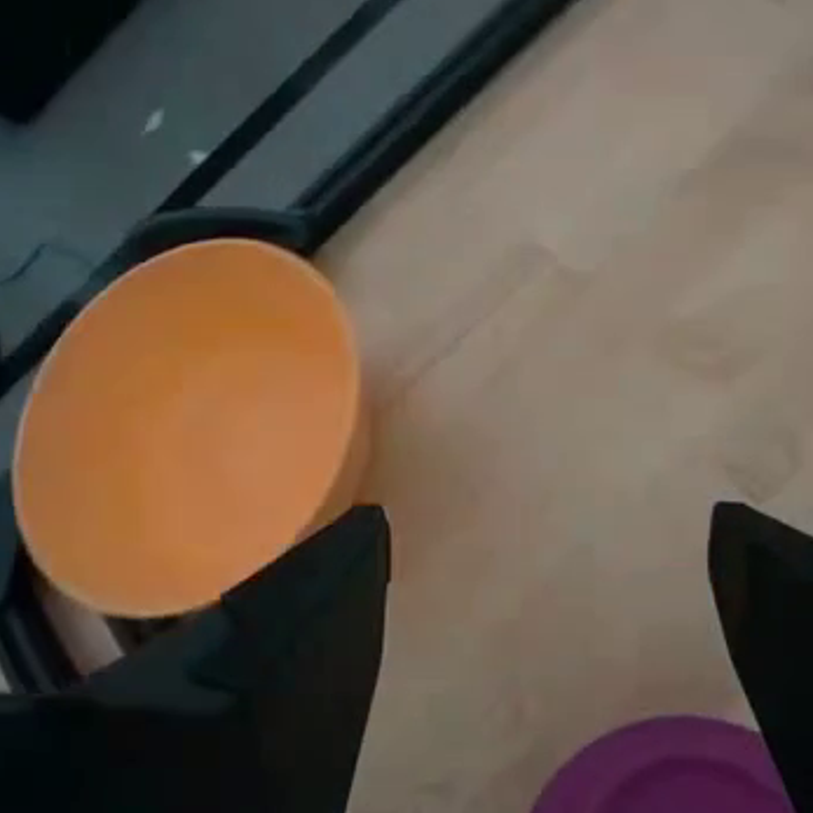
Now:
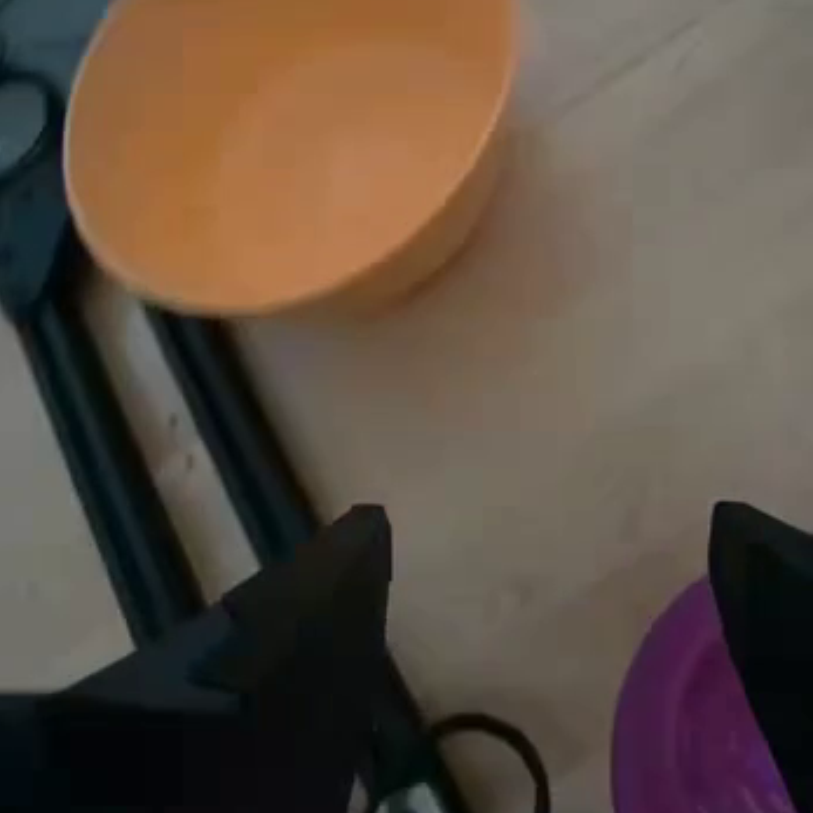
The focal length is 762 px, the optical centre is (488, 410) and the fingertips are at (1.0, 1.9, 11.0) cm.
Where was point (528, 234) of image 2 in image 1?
[402, 489]
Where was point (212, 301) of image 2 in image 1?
[162, 610]
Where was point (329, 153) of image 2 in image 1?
[236, 448]
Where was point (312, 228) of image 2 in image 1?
[234, 515]
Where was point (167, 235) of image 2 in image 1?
[112, 551]
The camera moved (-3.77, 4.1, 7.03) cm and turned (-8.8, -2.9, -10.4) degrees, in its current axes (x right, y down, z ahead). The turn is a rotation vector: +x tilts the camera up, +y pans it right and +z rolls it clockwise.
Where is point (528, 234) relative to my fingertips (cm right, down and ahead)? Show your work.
In image 1: (402, 489)
Lens distortion: small
Without the rotation = (402, 489) rotated by (8.8, 2.9, 10.4) degrees = (439, 359)
Parallax in y = 359 - 234 = 125 px
Pixels from centre = 359 - 410 = -51 px
Depth = (focal length * move down - pixels from centre * move ahead) / parallax = (762 * 4.1 - (-51) * 7.03) / 125 = (3124.2 - (-358.53)) / 125 = 3482.73 / 125 = 27.9 cm
Right of the camera = (x - centre x) * depth / focal length = (528 - 488) * 27.9 / 762 = 1.5 cm
Down from the camera = (y - centre y) * depth / focal length = (234 - 410) * 27.9 / 762 = -6.4 cm
From the fingertips = (right, down, depth) - fingertips = (1.5, -6.4, 27.9) - (1.0, 1.9, 11.0) = (0.5, -8.3, 16.9) cm
Between the fingers? no
